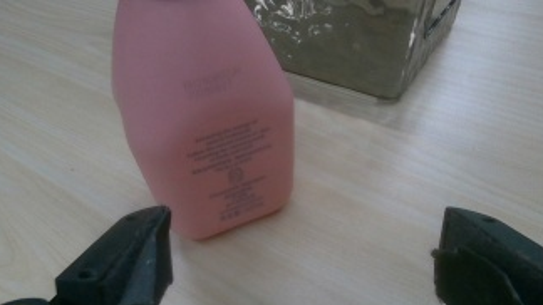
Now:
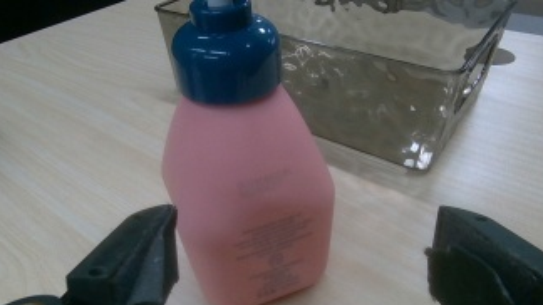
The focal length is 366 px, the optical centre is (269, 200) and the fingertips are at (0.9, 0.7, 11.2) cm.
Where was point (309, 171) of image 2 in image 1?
[261, 72]
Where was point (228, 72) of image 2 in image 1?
out of view
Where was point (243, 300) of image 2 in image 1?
[206, 224]
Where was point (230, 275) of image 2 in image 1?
[188, 192]
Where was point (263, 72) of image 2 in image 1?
out of view
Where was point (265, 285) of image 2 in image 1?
[228, 206]
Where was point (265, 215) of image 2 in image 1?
[218, 120]
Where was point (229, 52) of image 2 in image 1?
out of view
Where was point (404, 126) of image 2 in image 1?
[372, 55]
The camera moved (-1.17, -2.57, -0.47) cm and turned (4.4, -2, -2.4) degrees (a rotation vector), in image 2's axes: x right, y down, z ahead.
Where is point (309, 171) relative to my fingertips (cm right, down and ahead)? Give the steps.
In image 1: (261, 72)
Lens distortion: small
With the camera's turn undone = (261, 72) rotated by (-4.4, 2, 2.4) degrees = (278, 103)
Parallax in y = 103 - 171 = -68 px
Pixels from centre = 103 - 200 = -97 px
Depth = (focal length · move down - pixels from centre · move ahead) / parallax = (366 · (-2.57) - (-97) · (-0.47)) / (-68) = (-940.62 - 45.59) / (-68) = -986.21 / (-68) = 14.5 cm
Right of the camera = (x - centre x) · depth / focal length = (309 - 269) · 14.5 / 366 = 1.6 cm
Down from the camera = (y - centre y) · depth / focal length = (171 - 200) · 14.5 / 366 = -1.1 cm
Offset = (right, down, depth) - fingertips = (1.6, -1.1, 14.5) - (0.9, 0.7, 11.2) = (0.7, -1.8, 3.3) cm
Between the fingers? no
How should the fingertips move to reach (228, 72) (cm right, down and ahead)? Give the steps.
In image 1: out of view, so can't triangulate
Depth ≈ 11.8 cm
Right of the camera = (x - centre x) · depth / focal length = (228 - 269) · 11.8 / 366 = -1.3 cm
Down from the camera = (y - centre y) · depth / focal length = (72 - 200) · 11.8 / 366 = -4.1 cm
Offset = (right, down, depth) - fingertips = (-1.3, -4.1, 11.8) - (0.9, 0.7, 11.2) = (-2.2, -4.8, 0.6) cm
Between the fingers? no
